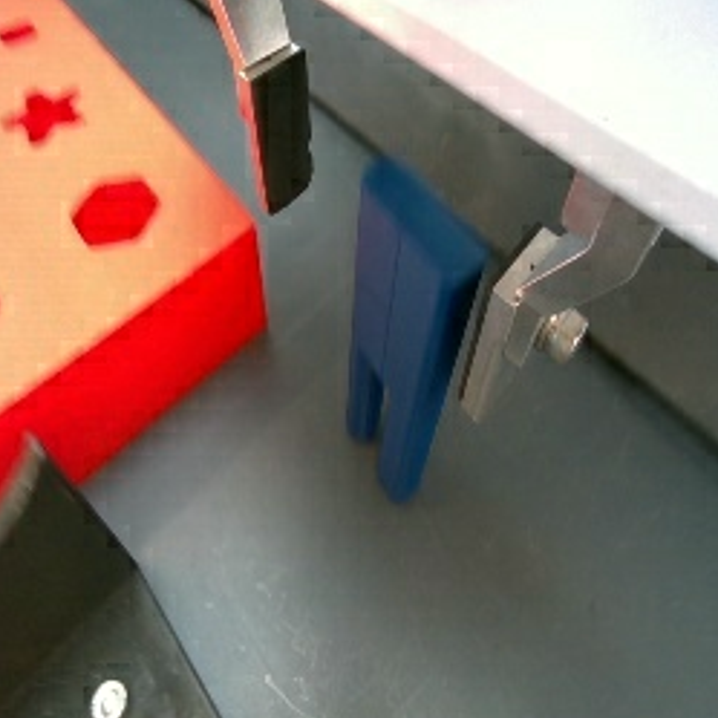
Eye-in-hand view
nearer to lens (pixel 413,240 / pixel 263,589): pixel 413,240
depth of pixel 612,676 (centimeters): 16.3
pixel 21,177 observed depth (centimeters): 19.2
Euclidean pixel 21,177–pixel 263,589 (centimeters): 16.9
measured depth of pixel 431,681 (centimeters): 15.9
